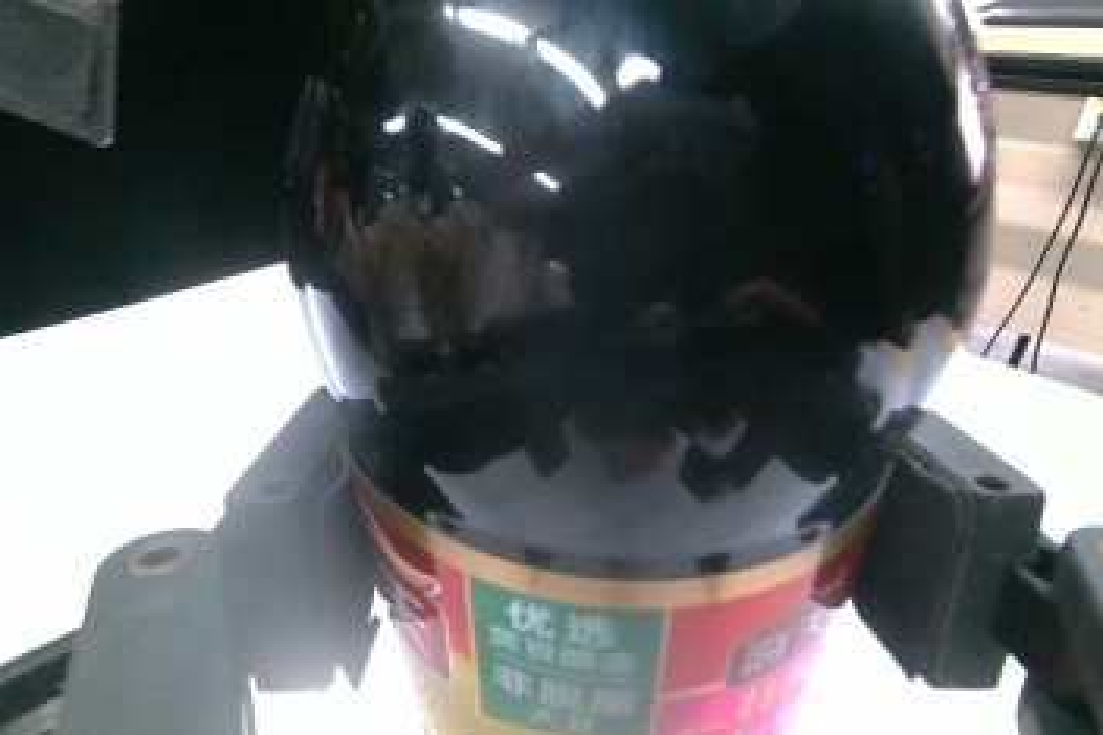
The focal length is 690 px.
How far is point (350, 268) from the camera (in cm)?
5.9
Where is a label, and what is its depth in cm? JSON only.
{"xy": [567, 664], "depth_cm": 7.1}
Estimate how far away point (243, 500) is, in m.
0.075
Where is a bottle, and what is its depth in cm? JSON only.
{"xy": [636, 218], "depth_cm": 4.9}
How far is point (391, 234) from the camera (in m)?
0.055
